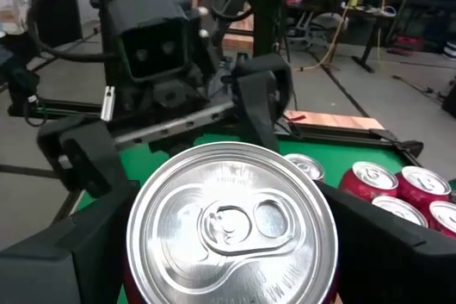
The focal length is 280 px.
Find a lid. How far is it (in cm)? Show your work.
Position in the image: (233, 238)
Edges: (128, 223), (333, 222)
Size in pixels = √((333 - 128)² + (223 - 222)²) = 205 px
Real size ≈ 5.7 cm
Depth = focal length × real size / size in pixels = 280 × 5.7 / 205 = 7.8 cm
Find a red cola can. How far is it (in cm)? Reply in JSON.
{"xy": [369, 182], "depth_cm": 34.6}
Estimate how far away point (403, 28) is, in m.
4.13
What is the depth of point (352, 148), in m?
0.71
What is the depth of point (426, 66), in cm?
421.0
